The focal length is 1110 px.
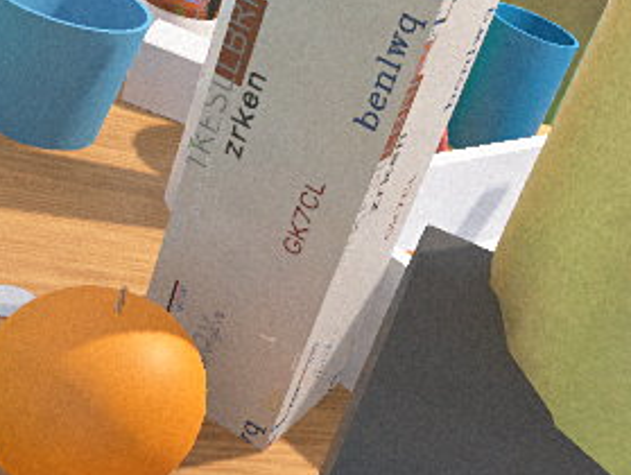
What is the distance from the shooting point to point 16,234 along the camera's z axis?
566 mm

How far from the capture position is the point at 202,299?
46.9 cm

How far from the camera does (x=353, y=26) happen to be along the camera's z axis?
0.40 metres

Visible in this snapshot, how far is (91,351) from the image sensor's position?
38.4cm

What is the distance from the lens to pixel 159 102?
737mm
